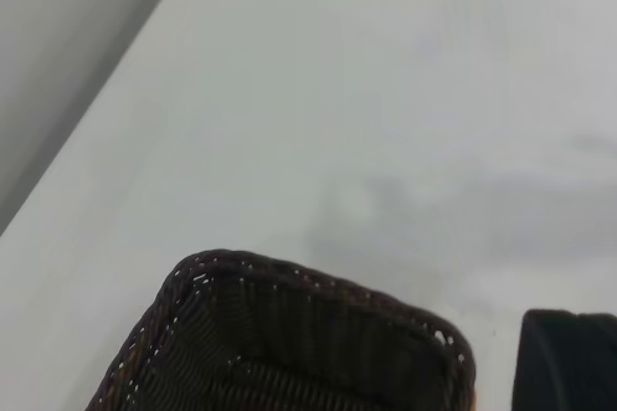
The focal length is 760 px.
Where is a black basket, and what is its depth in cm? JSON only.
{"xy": [291, 385], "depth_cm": 57.4}
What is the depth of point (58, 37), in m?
0.875
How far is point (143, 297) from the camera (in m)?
0.661
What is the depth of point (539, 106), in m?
0.730
